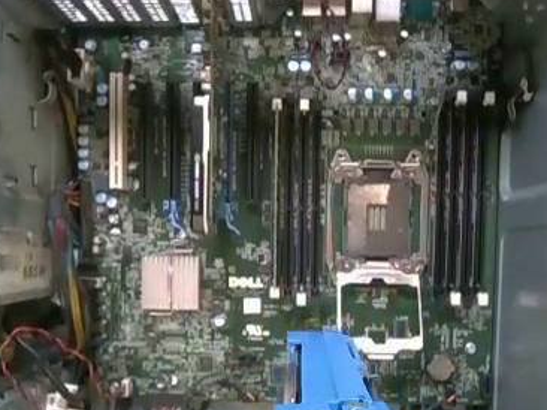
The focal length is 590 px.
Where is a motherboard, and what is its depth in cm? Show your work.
Position in the image: (287, 177)
Edge pixels: (287, 17), (287, 331)
Span in pixels = 331 - 17 = 314 px
True span ≈ 23.8 cm
Depth = focal length × true span / span in pixels = 590 × 23.8 / 314 = 44.7 cm
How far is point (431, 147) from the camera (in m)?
0.451
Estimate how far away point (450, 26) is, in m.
0.444
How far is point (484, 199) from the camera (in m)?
0.453
